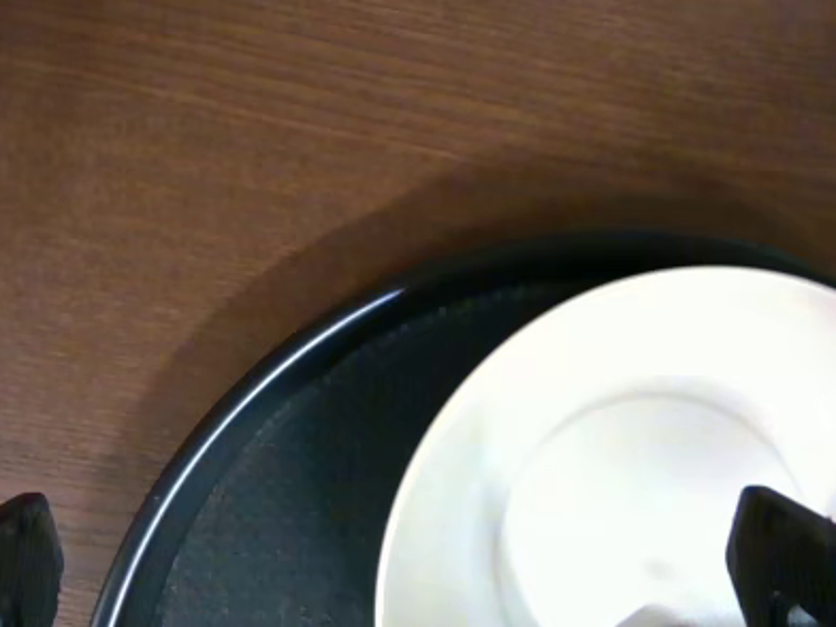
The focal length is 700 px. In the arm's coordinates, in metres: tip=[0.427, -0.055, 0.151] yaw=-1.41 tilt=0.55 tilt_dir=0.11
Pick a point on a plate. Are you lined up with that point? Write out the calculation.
Plate: at (719, 455)
Where the gripper would land: (381, 415)
Error right in the image ~ 0.124 m
Error up in the image ~ -0.014 m
Image right, in the arm's axes = (cos(yaw), sin(yaw)) = (cos(-1.41), sin(-1.41)) = (0.160, -0.987)
Image up, in the arm's axes = (-sin(yaw), cos(yaw)) = (0.987, 0.160)
Move = error right * image right + error up * image up = 0.124 * (0.160, -0.987) + (-0.014) * (0.987, 0.160) = (0.006, -0.125) m
New position = tip + move = (0.427, -0.055) + (0.006, -0.125) = (0.433, -0.180) m
Distance to move = sqrt(0.006**2 + (-0.125)**2) = 0.125 m
Lined up (within 0.02 m)? 0.125 >= 0.02, so no
